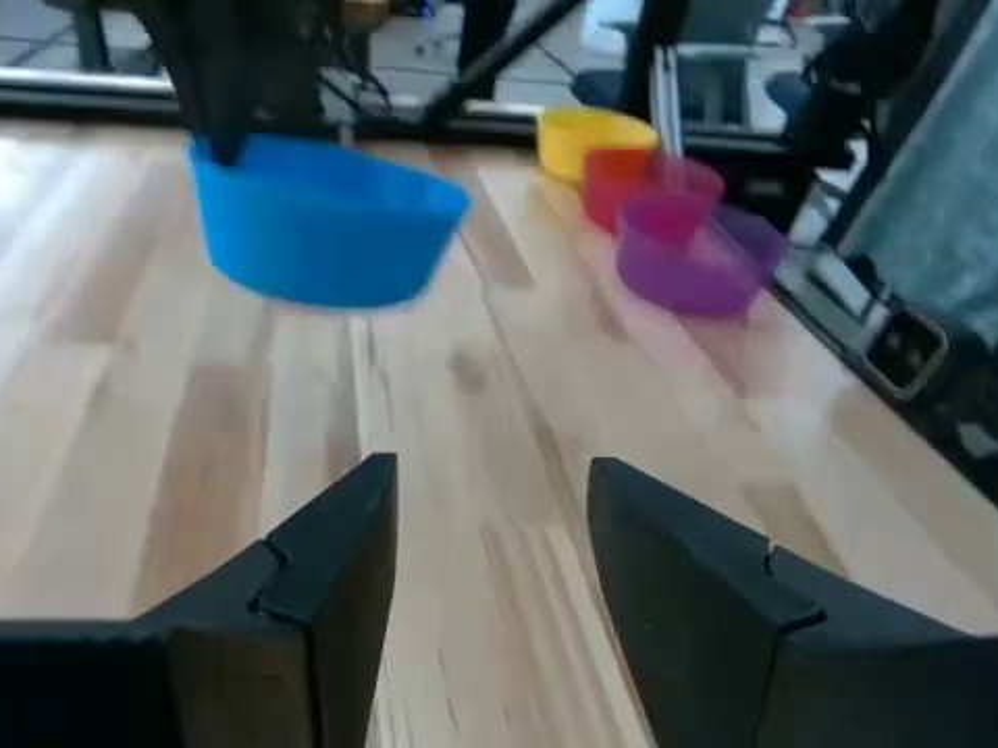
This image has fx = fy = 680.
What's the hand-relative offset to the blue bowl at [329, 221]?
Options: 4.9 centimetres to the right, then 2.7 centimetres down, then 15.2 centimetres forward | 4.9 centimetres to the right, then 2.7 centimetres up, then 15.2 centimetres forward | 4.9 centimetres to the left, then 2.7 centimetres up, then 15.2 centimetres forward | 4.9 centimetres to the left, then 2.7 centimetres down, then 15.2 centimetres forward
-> 4.9 centimetres to the left, then 2.7 centimetres up, then 15.2 centimetres forward
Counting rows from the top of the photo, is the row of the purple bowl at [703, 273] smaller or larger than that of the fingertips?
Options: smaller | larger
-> smaller
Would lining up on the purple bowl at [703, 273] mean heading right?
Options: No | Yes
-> Yes
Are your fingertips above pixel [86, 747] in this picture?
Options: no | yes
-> yes
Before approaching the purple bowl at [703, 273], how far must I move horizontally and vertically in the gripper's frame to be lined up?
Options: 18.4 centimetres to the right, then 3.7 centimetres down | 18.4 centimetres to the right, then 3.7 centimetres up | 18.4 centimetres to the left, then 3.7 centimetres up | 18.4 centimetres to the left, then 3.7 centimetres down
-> 18.4 centimetres to the right, then 3.7 centimetres down
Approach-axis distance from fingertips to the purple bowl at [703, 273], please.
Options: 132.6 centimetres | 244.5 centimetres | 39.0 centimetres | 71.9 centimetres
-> 39.0 centimetres
